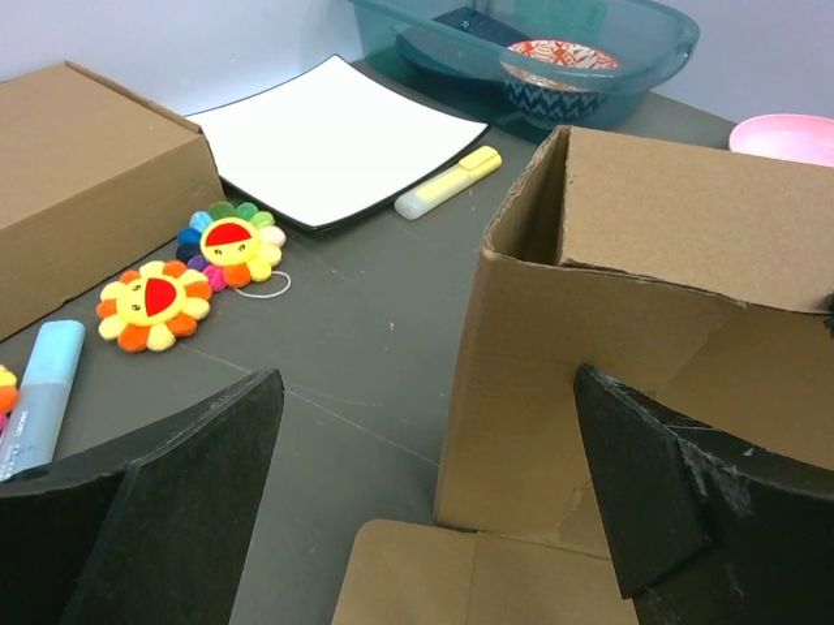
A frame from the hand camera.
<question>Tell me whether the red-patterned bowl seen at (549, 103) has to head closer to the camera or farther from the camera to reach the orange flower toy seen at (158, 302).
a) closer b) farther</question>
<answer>a</answer>
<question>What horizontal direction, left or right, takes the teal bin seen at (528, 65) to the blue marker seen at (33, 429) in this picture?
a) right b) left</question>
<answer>b</answer>
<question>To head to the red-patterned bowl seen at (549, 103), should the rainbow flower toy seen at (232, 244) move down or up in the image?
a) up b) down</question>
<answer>a</answer>
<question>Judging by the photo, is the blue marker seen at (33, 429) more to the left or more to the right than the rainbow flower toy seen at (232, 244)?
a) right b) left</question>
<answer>b</answer>
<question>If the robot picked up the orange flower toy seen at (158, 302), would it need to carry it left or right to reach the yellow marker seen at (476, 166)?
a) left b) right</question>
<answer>b</answer>
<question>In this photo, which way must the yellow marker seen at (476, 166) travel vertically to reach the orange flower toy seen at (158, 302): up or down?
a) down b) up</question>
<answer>a</answer>
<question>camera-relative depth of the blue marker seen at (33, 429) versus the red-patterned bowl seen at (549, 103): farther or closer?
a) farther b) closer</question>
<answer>b</answer>
